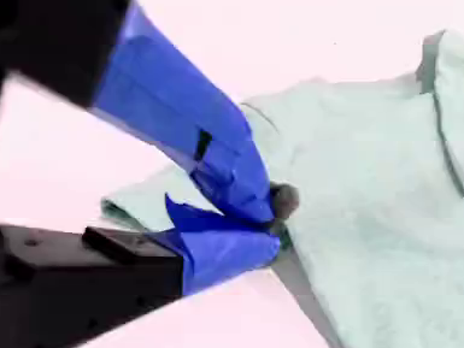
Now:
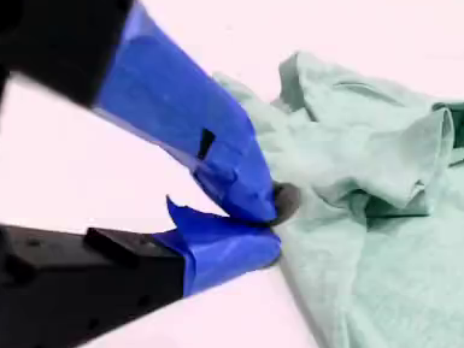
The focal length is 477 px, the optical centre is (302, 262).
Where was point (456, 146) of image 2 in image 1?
out of view
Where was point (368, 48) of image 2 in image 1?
out of view
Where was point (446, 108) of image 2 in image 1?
out of view
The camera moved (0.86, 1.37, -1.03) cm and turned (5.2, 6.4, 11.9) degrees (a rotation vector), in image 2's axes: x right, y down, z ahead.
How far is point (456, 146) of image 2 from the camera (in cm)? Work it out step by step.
Match in image 1: out of view, so can't triangulate
Estimated depth ≈ 19.7 cm
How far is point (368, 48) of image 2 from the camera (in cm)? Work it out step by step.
Match in image 1: out of view, so can't triangulate
Estimated depth ≈ 35.2 cm
